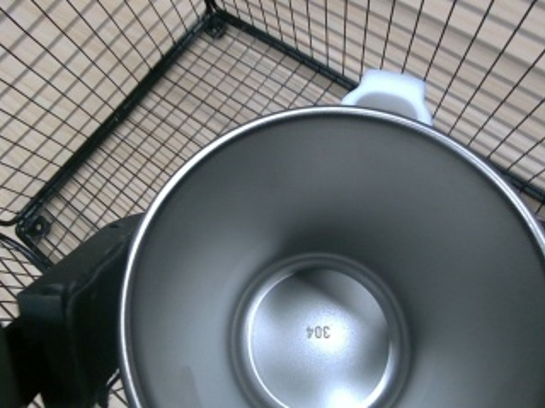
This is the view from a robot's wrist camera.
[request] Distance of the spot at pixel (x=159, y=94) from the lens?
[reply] 0.258 m
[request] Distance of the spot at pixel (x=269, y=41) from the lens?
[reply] 0.252 m
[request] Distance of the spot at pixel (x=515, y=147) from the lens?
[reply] 0.208 m
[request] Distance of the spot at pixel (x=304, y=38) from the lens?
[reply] 0.253 m
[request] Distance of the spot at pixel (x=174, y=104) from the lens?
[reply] 0.254 m
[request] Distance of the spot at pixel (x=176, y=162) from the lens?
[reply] 0.241 m
